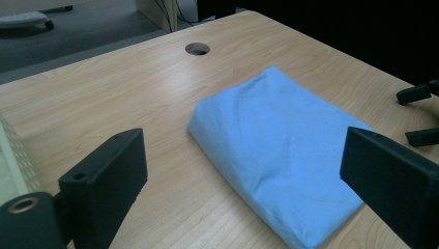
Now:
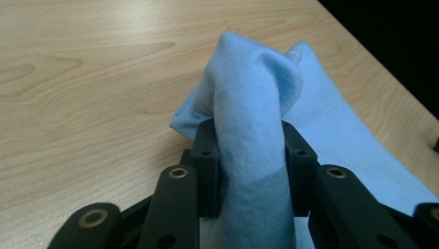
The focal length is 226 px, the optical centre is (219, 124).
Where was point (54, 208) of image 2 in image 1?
[175, 155]
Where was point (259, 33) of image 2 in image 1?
[253, 66]
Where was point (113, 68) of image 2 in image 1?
[182, 104]
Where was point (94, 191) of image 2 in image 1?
[187, 149]
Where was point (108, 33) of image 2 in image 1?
[176, 90]
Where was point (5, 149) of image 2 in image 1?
[154, 139]
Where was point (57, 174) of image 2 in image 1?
[173, 145]
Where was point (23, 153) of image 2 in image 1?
[160, 140]
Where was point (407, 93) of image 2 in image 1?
[379, 71]
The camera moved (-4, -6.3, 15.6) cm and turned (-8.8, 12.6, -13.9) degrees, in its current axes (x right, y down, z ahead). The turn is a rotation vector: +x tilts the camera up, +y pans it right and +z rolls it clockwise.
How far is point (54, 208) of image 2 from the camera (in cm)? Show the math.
Same point in image 1: (175, 155)
Lens distortion: small
Corrected for the turn = (175, 155) rotated by (8.8, -12.6, 13.9) degrees = (119, 103)
Disparity in y = 103 - 208 = -105 px
Pixels from centre = 103 - 124 = -21 px
Depth = (focal length · move down - pixels from centre · move ahead) / disparity = (226 · (-6.3) - (-21) · 15.6) / (-105) = (-1423.8 - (-327.6)) / (-105) = -1096.2 / (-105) = 10.4 cm
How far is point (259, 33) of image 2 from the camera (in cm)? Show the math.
Same point in image 1: (253, 66)
Lens distortion: small
Corrected for the turn = (253, 66) rotated by (8.8, -12.6, 13.9) degrees = (222, 33)
Disparity in x = 222 - 259 = -37 px
Pixels from centre = 222 - 219 = 3 px
Depth = (focal length · move right - pixels from centre · move ahead) / disparity = (226 · (-4) - 3 · 15.6) / (-37) = (-904 - 46.8) / (-37) = -950.8 / (-37) = 25.7 cm
